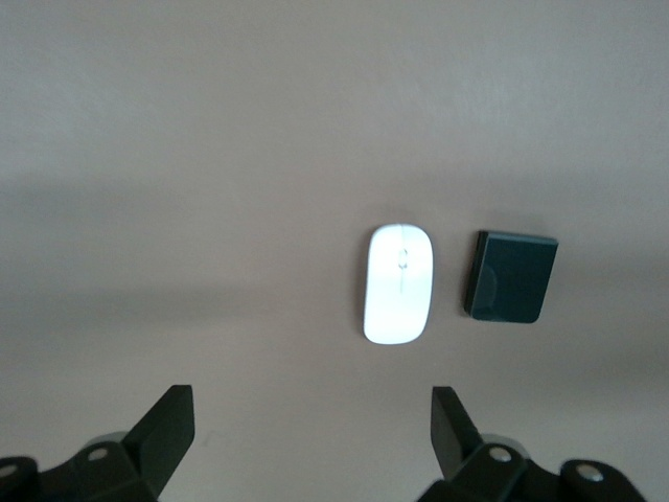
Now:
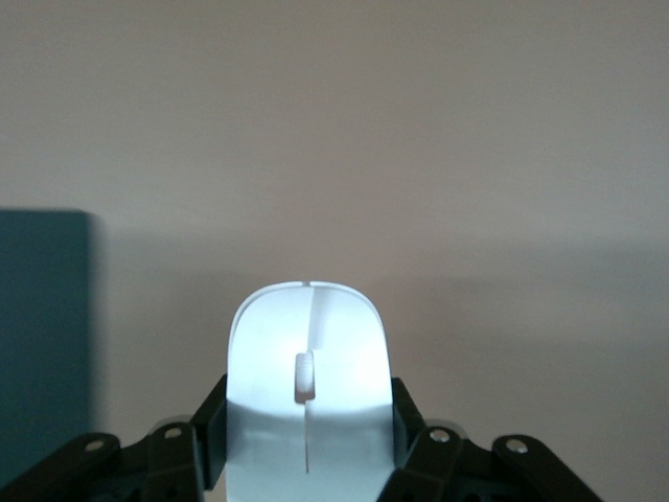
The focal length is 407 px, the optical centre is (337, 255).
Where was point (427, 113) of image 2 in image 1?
out of view
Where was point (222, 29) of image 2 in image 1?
out of view
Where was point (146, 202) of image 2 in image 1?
out of view
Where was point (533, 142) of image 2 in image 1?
out of view
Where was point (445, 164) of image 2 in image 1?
out of view
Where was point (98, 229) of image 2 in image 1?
out of view
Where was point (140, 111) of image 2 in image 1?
out of view
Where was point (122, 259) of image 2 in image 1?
out of view
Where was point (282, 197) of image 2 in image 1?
out of view
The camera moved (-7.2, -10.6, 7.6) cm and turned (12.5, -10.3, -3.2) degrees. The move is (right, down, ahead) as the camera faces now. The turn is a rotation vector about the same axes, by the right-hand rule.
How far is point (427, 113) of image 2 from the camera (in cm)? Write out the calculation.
Same point in image 1: out of view, so can't triangulate
Depth by eye ≈ 25.9 cm
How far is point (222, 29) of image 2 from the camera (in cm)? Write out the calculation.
Same point in image 1: out of view, so can't triangulate
Depth by eye ≈ 26.4 cm
